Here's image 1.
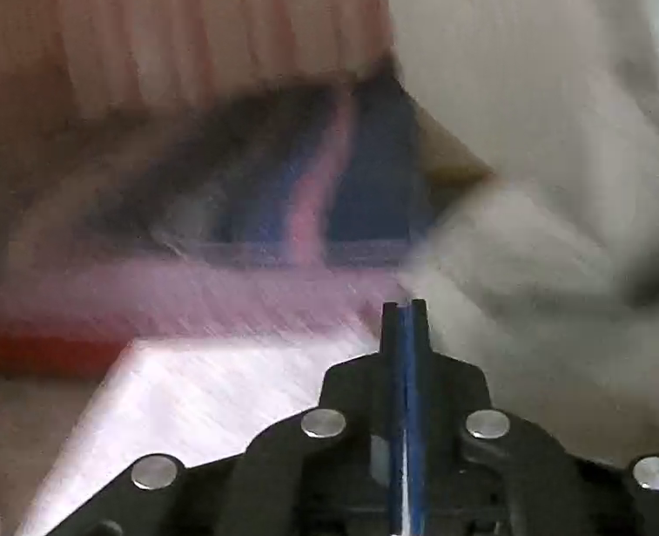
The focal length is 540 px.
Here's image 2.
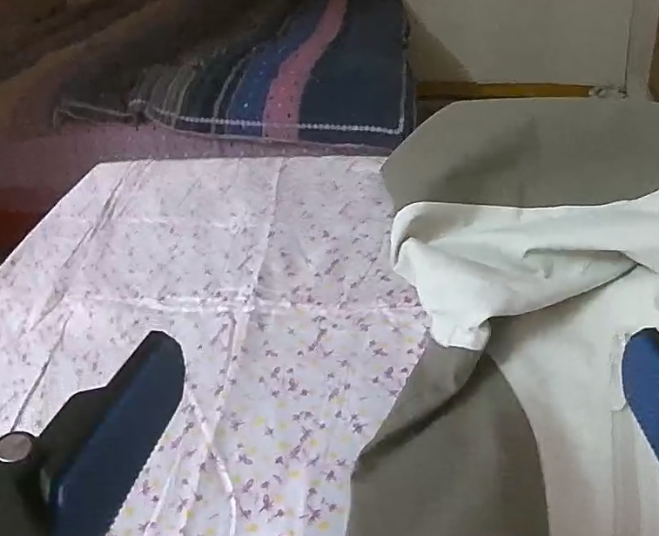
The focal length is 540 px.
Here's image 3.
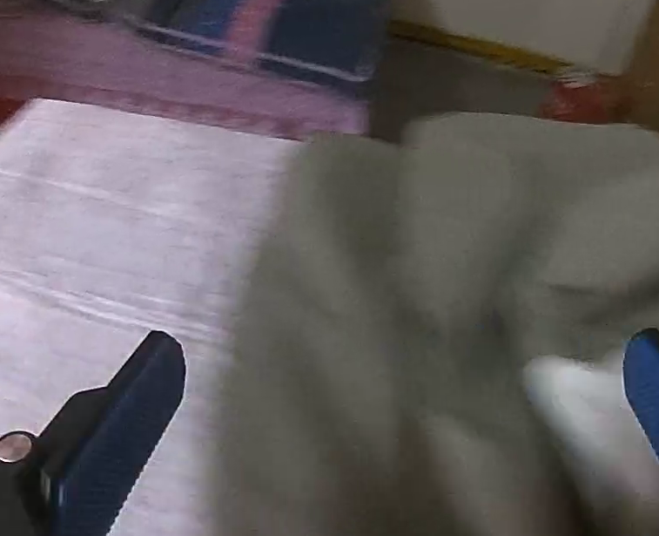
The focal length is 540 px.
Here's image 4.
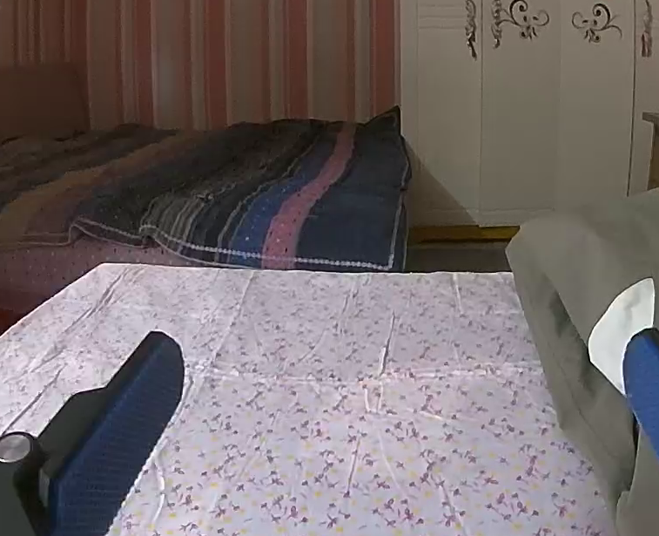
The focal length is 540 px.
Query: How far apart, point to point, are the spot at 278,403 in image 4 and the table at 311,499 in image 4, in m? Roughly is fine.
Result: 0.1 metres.
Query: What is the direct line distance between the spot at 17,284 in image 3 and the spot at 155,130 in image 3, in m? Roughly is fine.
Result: 0.2 metres.
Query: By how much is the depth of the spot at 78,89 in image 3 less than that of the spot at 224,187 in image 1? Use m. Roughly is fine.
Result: 0.3 metres.
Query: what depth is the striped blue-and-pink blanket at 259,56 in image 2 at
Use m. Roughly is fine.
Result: 1.4 metres.
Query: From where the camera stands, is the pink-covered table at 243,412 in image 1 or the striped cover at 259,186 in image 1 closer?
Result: The pink-covered table.
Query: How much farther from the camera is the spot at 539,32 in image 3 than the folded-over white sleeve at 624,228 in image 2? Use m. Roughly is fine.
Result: 2.0 metres.
